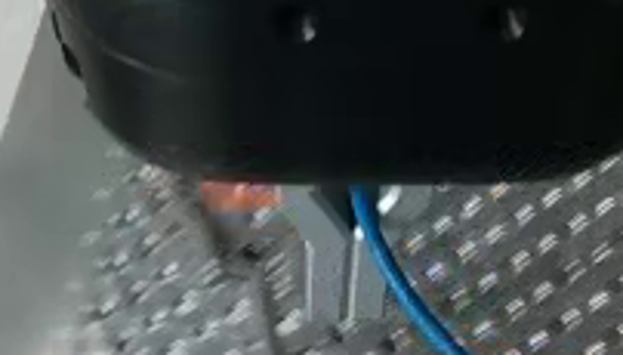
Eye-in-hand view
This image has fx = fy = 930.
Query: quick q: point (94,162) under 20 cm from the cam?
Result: no
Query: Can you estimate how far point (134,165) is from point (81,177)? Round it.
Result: roughly 2 cm
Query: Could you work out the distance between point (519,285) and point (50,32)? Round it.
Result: roughly 23 cm
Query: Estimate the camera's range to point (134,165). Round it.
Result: roughly 38 cm
